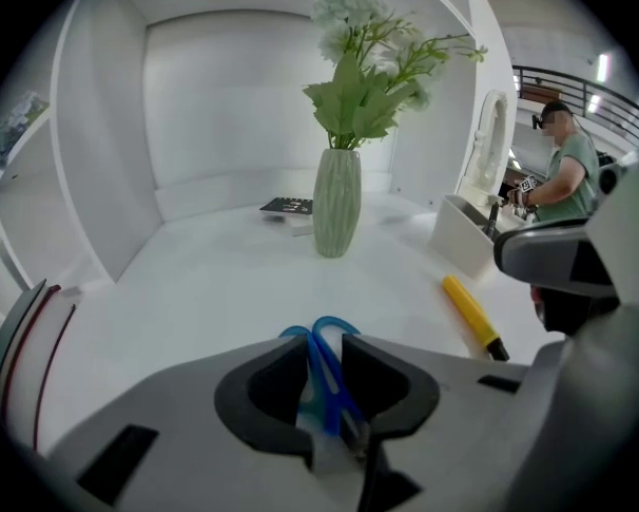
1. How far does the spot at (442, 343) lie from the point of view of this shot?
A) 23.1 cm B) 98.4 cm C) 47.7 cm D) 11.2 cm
D
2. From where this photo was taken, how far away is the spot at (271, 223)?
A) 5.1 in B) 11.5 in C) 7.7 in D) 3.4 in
B
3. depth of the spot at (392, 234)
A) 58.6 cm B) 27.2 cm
B
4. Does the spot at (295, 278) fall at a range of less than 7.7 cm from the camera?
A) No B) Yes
A
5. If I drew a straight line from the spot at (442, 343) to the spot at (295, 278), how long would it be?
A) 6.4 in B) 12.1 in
A
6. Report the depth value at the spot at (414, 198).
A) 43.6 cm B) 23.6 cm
A
